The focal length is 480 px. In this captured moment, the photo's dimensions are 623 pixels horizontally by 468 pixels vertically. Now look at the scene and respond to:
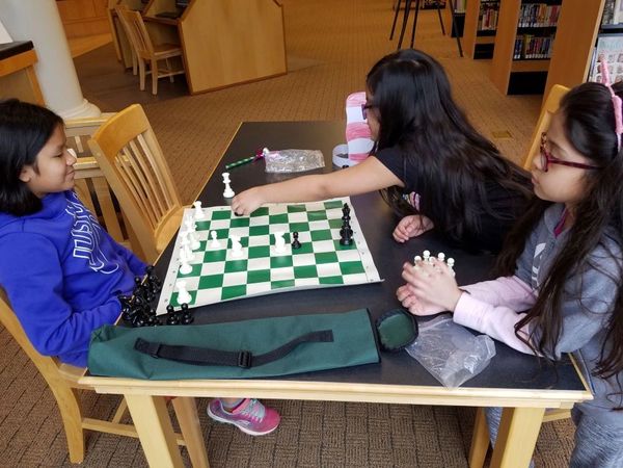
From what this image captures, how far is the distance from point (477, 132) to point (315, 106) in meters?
3.36

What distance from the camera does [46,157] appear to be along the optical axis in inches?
45.6

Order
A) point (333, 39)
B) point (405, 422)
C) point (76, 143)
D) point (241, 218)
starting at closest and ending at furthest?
point (241, 218), point (405, 422), point (76, 143), point (333, 39)

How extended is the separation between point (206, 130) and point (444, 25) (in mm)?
4841

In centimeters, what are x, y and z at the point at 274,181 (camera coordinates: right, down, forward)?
(-12, -16, 151)

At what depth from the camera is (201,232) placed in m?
1.24

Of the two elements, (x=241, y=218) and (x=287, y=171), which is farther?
(x=287, y=171)

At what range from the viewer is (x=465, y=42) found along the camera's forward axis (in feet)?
19.8

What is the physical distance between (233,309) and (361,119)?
2.98ft

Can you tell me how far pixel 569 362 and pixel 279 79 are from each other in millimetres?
5020

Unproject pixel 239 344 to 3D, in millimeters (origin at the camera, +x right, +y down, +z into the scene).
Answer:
(-125, 192, 836)

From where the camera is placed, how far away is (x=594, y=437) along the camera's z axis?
1.00 m

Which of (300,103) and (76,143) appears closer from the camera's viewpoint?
(76,143)

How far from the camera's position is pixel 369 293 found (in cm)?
99

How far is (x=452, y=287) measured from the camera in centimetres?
89

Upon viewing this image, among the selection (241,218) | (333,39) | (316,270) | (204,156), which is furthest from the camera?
(333,39)

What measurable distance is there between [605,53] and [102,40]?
7.84 metres

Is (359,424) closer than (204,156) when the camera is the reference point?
Yes

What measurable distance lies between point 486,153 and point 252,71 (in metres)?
4.48

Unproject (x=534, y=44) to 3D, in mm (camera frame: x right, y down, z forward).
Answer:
(2048, -1742, 4426)

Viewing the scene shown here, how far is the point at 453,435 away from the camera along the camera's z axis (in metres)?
1.51

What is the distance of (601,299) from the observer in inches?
29.9

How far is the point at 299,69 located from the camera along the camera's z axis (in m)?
5.72
